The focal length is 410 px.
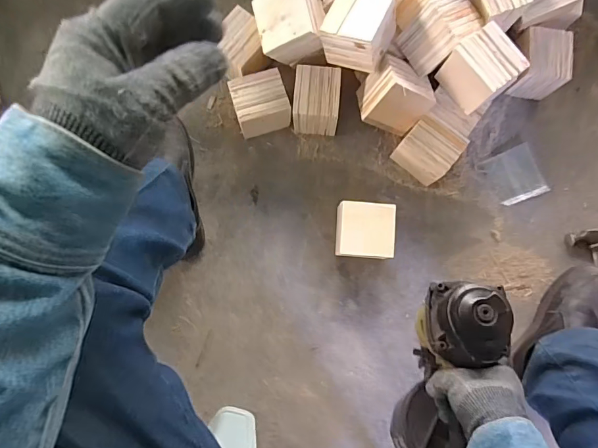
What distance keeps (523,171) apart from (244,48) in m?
0.583

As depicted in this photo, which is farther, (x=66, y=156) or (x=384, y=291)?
(x=384, y=291)

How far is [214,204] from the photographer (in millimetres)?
794

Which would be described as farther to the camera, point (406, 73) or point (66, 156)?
point (406, 73)

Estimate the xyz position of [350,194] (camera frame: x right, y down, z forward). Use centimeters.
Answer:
(9.8, -5.6, 77.9)

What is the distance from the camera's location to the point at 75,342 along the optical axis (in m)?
0.263

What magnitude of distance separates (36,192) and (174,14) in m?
0.136

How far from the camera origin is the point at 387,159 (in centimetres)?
80.5

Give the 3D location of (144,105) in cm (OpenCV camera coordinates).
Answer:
(-8.4, -6.4, 22.0)

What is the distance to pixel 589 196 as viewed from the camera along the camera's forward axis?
79.7cm

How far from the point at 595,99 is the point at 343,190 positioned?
0.545 metres

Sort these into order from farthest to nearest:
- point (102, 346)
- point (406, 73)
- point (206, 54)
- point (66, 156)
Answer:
point (406, 73)
point (102, 346)
point (206, 54)
point (66, 156)

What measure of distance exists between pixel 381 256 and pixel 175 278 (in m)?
0.380

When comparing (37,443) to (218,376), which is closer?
(37,443)

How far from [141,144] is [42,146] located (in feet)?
0.156

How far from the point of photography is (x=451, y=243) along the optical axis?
2.566 ft

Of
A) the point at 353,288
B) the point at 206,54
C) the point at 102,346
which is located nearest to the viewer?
the point at 206,54

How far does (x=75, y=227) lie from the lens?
8.87 inches

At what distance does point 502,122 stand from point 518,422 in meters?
0.601

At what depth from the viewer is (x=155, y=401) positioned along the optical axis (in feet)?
1.077

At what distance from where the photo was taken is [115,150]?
22.2 cm

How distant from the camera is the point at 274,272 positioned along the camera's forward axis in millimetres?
775

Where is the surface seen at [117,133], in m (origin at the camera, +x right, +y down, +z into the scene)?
(-0.097, -0.049, 0.218)
